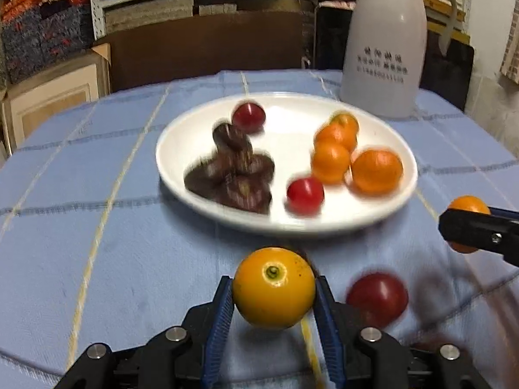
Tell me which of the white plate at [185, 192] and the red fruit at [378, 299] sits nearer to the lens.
The red fruit is closest.
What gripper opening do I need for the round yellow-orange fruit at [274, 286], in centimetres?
roughly 3.3 cm
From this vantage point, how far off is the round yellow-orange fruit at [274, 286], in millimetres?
That's 99 mm.
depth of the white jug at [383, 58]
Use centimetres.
Roughly 33.2 cm.
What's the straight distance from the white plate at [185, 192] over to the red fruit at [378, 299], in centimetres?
Close to 14.3 cm.
